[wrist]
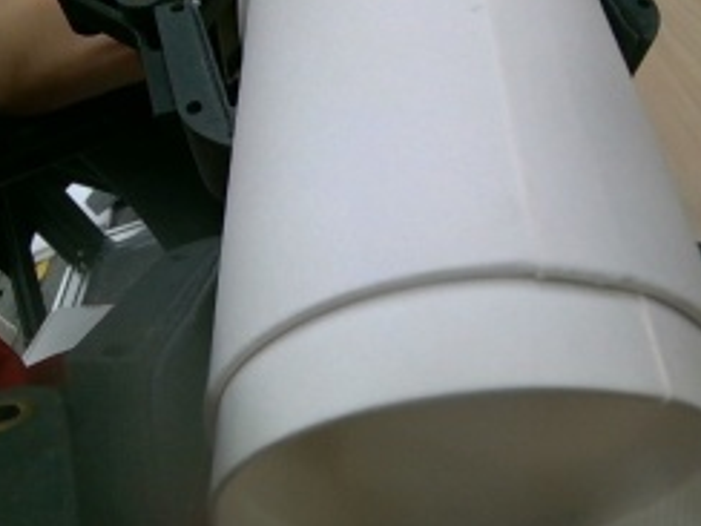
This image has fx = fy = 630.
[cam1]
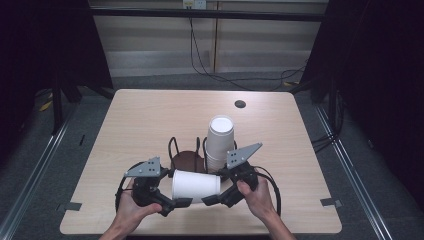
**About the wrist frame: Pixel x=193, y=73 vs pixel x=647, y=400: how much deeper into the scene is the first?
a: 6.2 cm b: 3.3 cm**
a

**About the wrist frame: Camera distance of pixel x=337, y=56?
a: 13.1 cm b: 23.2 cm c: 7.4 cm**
c

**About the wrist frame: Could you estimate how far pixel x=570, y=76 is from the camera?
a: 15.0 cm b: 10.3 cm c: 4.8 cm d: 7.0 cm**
d

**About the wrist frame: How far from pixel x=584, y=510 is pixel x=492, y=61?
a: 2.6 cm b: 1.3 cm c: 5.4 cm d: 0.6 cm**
c

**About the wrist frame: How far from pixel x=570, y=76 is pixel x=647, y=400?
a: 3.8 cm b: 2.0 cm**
a

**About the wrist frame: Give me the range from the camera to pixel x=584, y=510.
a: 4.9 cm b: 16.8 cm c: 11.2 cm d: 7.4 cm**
d

